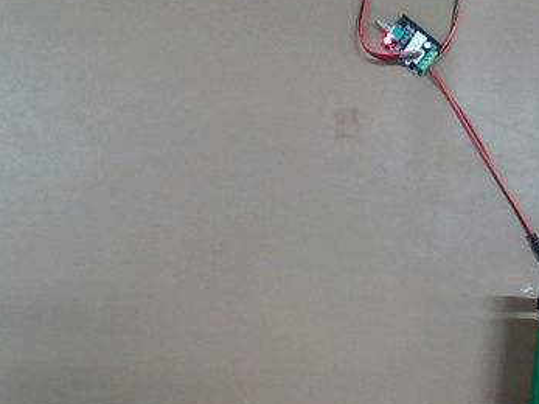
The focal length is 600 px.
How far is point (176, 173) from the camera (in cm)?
58.1
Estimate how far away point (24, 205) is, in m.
0.580
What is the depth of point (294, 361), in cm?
60.8
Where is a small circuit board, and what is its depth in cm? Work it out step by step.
Position in the image: (404, 36)
Edges: (387, 23), (431, 62)
Size in pixels = √((431 - 387)² + (62 - 23)²) = 59 px
Actual size ≈ 5.6 cm
Distance from the camera = focal length · actual size / size in pixels = 600 · 5.6 / 59 = 56.9 cm
